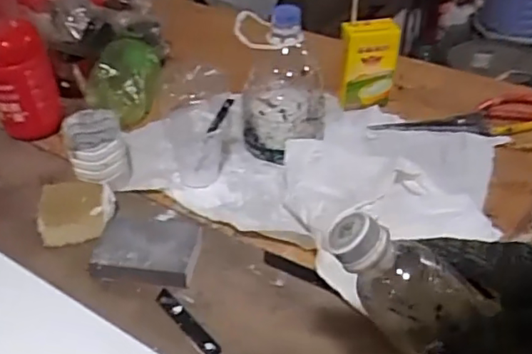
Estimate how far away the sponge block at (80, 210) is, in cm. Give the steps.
Edge pixels: (36, 212), (114, 212)
True size ≈ 8.3 cm
Size in pixels = 114 − 36 = 78 px
Focal length ≈ 570 px
Depth = focal length × true size ÷ size in pixels = 570 × 8.3 ÷ 78 = 60.7 cm
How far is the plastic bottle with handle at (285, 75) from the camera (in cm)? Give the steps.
Edge pixels: (273, 11), (283, 160)
True size ≈ 17.2 cm
Size in pixels = √((283 − 273)² + (160 − 11)²) = 149 px
Depth = focal length × true size ÷ size in pixels = 570 × 17.2 ÷ 149 = 65.8 cm
